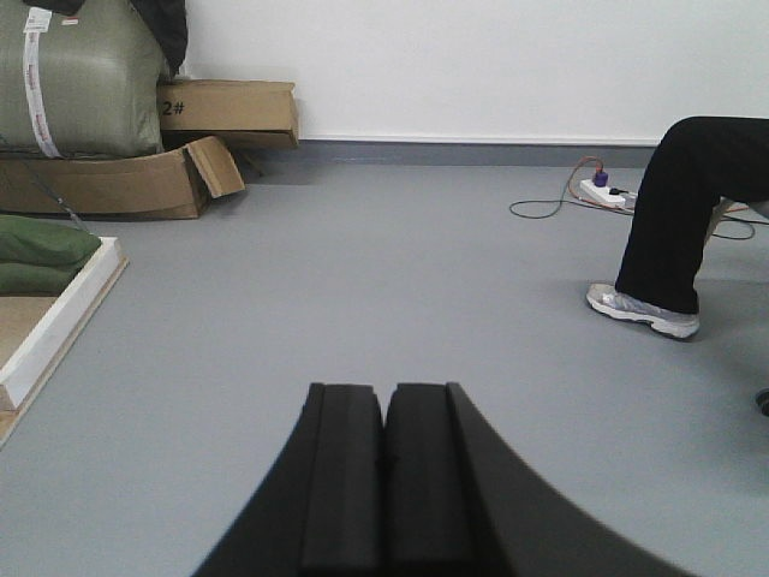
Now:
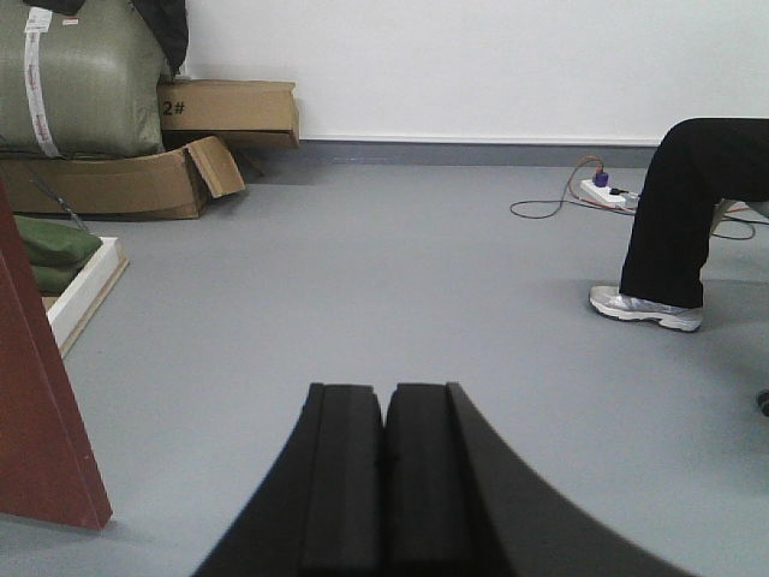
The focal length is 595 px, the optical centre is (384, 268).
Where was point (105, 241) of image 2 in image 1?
[104, 240]
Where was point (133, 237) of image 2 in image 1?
[133, 237]
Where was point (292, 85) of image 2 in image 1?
[292, 85]
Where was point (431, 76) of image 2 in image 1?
[431, 76]
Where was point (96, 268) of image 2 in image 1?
[96, 268]
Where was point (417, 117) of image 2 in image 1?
[417, 117]
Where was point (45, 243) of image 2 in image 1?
[44, 243]
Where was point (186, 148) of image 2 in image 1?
[186, 148]
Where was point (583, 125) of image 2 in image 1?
[582, 125]
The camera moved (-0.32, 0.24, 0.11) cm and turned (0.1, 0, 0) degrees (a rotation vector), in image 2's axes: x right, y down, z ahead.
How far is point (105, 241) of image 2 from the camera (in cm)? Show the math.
In image 1: (104, 240)
Lens distortion: small
Without the rotation = (104, 240) rotated by (-0.1, 0, 0) degrees = (104, 241)
Parallax in x = 104 - 105 = -1 px, too small to triangulate
Depth by eye ≈ 182.4 cm
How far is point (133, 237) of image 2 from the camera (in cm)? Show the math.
In image 1: (133, 237)
Lens distortion: small
Without the rotation = (133, 237) rotated by (-0.1, 0, 0) degrees = (133, 238)
Parallax in y = 238 - 237 = 1 px, too small to triangulate
Depth by eye ≈ 205.2 cm
